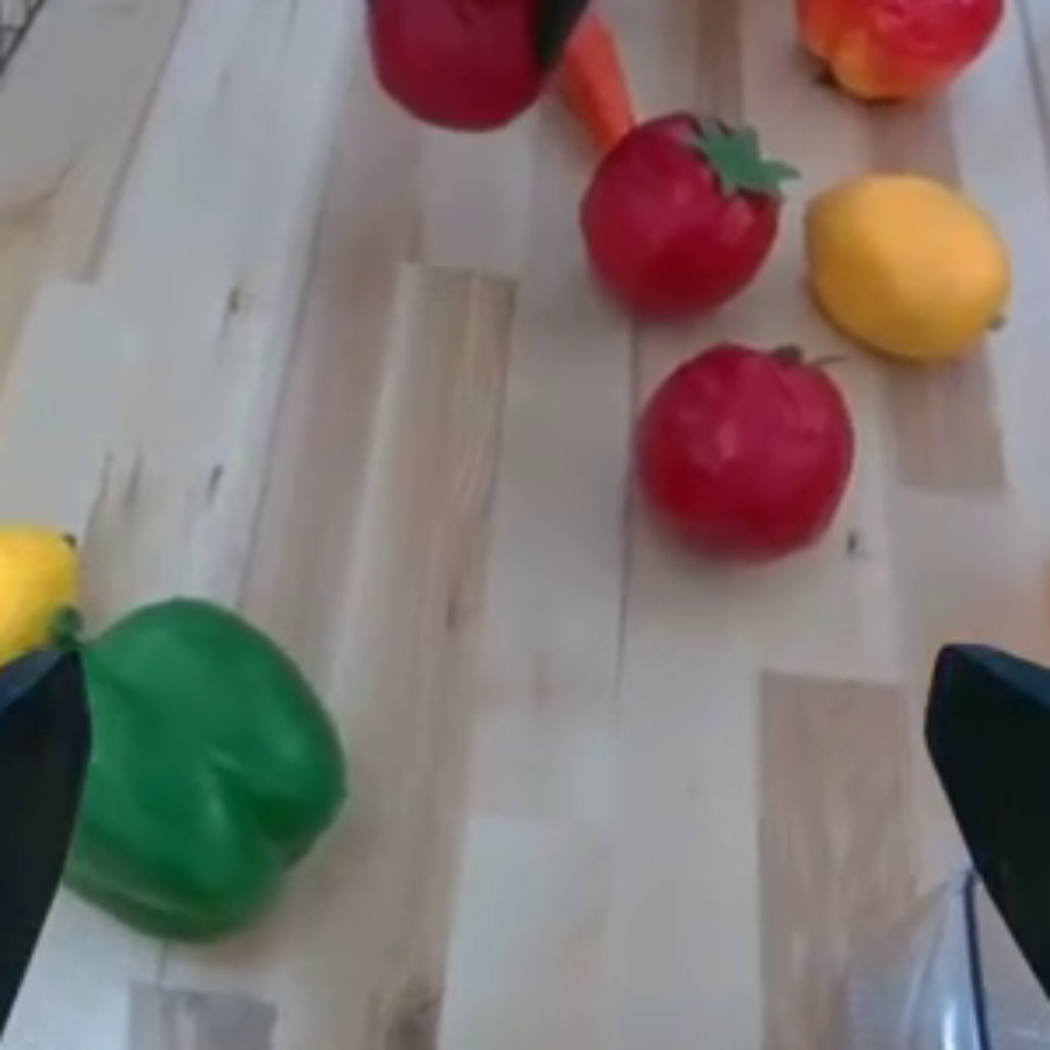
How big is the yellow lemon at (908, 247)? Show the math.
Real size ≈ 6.3 cm
Edge pixels: (908, 176), (908, 358)
Size in the image = 358 - 176 = 182 px
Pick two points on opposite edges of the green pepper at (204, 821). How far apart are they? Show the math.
Real size ≈ 8.3 cm
Edge pixels: (201, 940), (211, 604)
Size in the image = √((211 - 201)² + (940 - 604)²) = 336 px
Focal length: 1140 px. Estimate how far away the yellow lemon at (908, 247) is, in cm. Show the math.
Distance = focal length × real size / size in the image = 1140 × 6.3 / 182 = 39.5 cm
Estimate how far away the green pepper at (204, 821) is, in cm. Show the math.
Distance = focal length × real size / size in the image = 1140 × 8.3 / 336 = 28.2 cm
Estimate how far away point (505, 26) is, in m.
0.360
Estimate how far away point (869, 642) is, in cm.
36.3
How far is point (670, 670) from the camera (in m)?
0.356
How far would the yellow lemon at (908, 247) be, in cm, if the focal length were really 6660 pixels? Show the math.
Distance = focal length × real size / size in the image = 6660 × 6.3 / 182 = 230.5 cm
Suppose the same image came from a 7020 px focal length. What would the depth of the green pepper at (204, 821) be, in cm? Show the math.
Distance = focal length × real size / size in the image = 7020 × 8.3 / 336 = 173.4 cm
